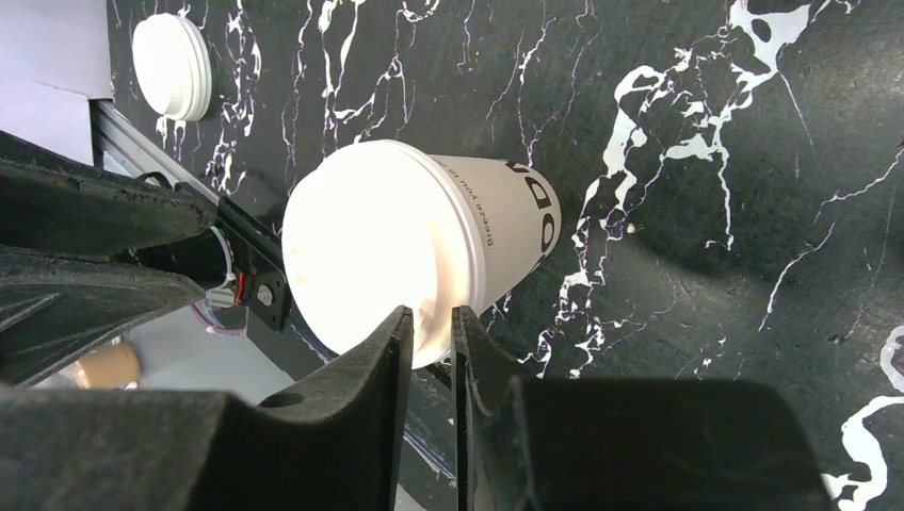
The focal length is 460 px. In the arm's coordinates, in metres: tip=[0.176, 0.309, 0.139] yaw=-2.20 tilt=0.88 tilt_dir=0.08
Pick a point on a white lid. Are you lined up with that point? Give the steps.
White lid: at (374, 250)
Spot straight below the gripper: (482, 290)
Offset right in the picture ≈ -0.029 m
Offset up in the picture ≈ 0.016 m
Picture right, in the arm's axes = (cos(yaw), sin(yaw)) = (cos(-2.20), sin(-2.20)) = (-0.589, -0.808)
Picture up, in the arm's axes = (-sin(yaw), cos(yaw)) = (0.808, -0.589)
Move = offset right · picture right + offset up · picture up = -0.029 · (-0.589, -0.808) + 0.016 · (0.808, -0.589) = (0.030, 0.014) m
New position = tip + move = (0.176, 0.309) + (0.030, 0.014) = (0.206, 0.323) m
Distance to move = √(0.030² + 0.014²) = 0.033 m
Lined up (within 0.02 m)? 0.033 ≥ 0.02, so no
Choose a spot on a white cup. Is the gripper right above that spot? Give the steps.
White cup: at (419, 231)
Spot straight below the gripper: (482, 290)
Offset right in the picture ≈ -0.010 m
Offset up in the picture ≈ 0.025 m
Picture right, in the arm's axes = (cos(yaw), sin(yaw)) = (cos(-2.20), sin(-2.20)) = (-0.589, -0.808)
Picture up, in the arm's axes = (-sin(yaw), cos(yaw)) = (0.808, -0.589)
Move = offset right · picture right + offset up · picture up = -0.010 · (-0.589, -0.808) + 0.025 · (0.808, -0.589) = (0.026, -0.007) m
New position = tip + move = (0.176, 0.309) + (0.026, -0.007) = (0.202, 0.302) m
Distance to move = √(0.026² + (-0.007)²) = 0.027 m
Lined up (within 0.02 m)? 0.027 ≥ 0.02, so no
